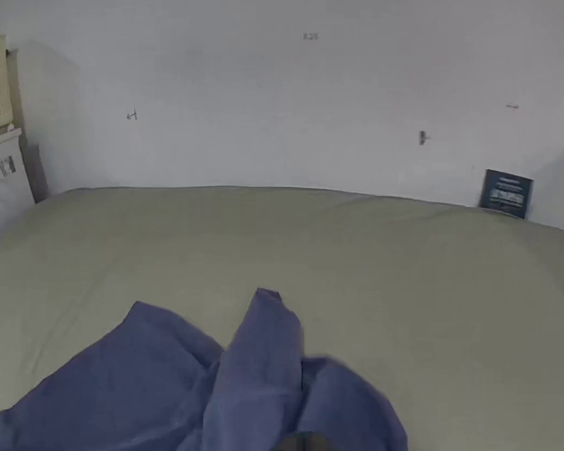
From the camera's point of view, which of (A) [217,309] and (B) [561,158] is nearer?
(A) [217,309]

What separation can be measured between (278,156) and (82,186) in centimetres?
89.9

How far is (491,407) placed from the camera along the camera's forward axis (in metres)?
0.239

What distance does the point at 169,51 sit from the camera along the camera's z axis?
0.914 m

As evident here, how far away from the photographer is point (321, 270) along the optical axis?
50.4 cm

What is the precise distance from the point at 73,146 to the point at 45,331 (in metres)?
1.058

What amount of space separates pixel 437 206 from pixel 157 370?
0.804m

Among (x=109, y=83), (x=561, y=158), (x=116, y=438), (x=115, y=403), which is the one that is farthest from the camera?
(x=109, y=83)

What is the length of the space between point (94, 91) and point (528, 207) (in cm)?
160.4

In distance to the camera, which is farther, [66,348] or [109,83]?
[109,83]

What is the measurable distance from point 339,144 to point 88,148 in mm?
989

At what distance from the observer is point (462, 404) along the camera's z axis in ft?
0.823

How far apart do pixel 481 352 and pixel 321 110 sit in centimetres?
78.0

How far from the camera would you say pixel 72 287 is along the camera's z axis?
490mm

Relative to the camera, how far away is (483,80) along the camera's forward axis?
732mm

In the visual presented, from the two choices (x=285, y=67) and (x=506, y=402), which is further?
(x=285, y=67)

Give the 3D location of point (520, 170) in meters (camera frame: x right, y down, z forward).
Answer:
(0.738, -0.221, 0.790)

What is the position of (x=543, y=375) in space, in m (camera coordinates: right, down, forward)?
(0.332, 0.169, 0.261)

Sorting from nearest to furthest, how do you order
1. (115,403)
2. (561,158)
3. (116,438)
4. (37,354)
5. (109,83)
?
(116,438) < (115,403) < (37,354) < (561,158) < (109,83)

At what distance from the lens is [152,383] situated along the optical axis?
0.959 feet

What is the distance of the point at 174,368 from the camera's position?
1.017ft

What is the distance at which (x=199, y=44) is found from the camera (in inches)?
34.98

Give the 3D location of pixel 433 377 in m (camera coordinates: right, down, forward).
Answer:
(0.172, 0.166, 0.289)
